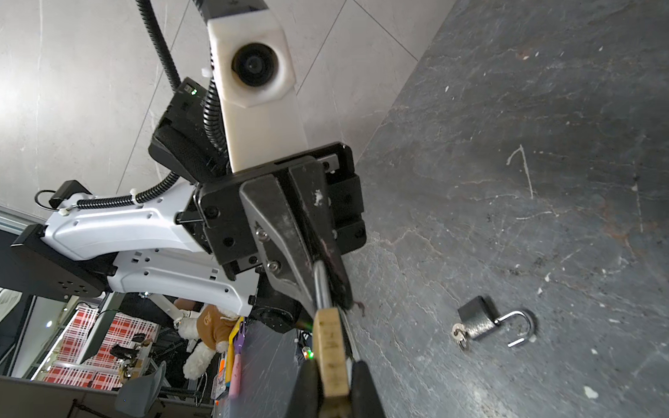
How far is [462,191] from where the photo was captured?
1.252 ft

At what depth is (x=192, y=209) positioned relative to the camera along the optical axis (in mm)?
291

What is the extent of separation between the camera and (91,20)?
1.710 ft

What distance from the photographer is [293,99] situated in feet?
0.510

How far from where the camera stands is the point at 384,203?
1.711 feet

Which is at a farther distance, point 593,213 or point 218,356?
point 218,356

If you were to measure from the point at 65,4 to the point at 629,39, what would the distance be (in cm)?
80.8

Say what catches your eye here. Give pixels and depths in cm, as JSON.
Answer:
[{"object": "open grey padlock", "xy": [481, 323], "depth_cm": 28.5}]

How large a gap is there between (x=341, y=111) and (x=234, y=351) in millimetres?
665

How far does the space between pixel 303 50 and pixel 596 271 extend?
0.606 meters

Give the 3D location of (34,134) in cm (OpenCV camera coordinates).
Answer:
(-59.4, -14.0, 57.1)

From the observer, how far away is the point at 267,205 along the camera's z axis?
0.145 m

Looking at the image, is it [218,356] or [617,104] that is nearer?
[617,104]

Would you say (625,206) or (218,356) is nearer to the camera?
(625,206)

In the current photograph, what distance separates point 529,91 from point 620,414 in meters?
0.310

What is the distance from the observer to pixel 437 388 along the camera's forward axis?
30.9 cm

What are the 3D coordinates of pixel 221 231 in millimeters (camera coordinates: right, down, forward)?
(-65, 12, 167)

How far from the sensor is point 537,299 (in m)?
0.263
